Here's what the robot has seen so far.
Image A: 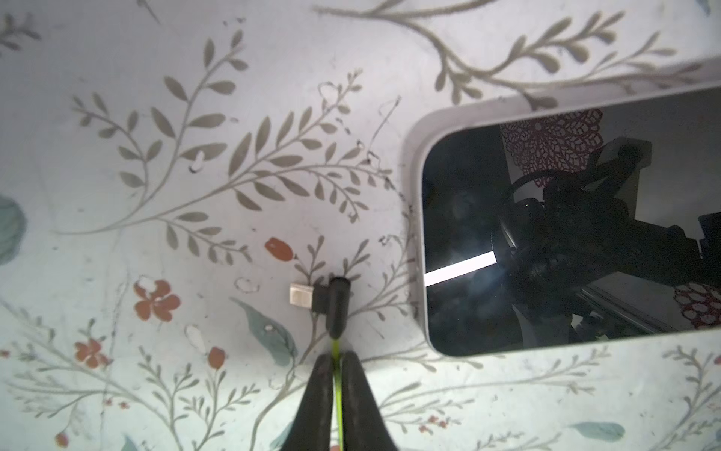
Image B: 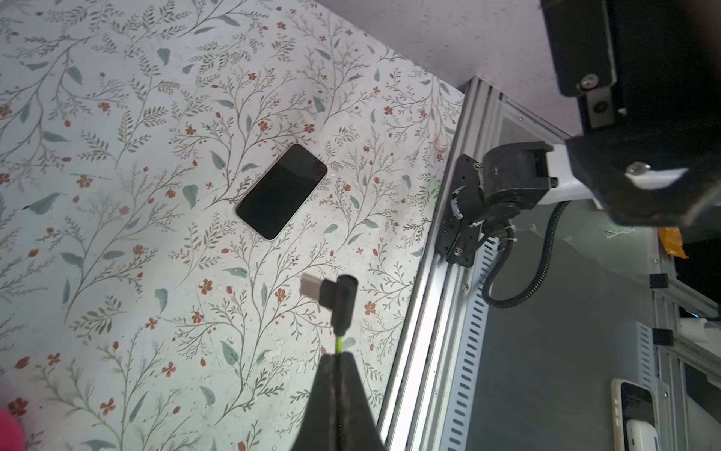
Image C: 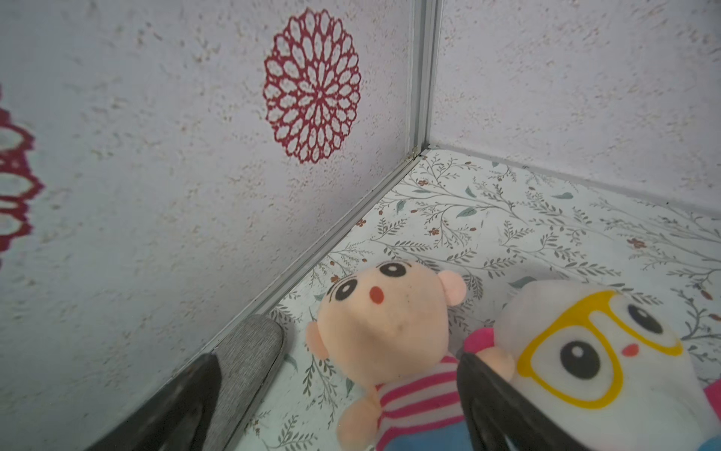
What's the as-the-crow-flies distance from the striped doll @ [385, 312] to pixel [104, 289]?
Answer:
About 9.9 in.
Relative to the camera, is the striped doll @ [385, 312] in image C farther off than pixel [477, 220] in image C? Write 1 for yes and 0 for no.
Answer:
0
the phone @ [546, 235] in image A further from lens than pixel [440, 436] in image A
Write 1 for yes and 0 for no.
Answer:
0
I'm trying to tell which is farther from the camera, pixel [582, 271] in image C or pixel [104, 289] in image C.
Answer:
Pixel [582, 271] in image C.
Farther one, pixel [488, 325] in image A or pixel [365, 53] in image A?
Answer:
Pixel [488, 325] in image A.
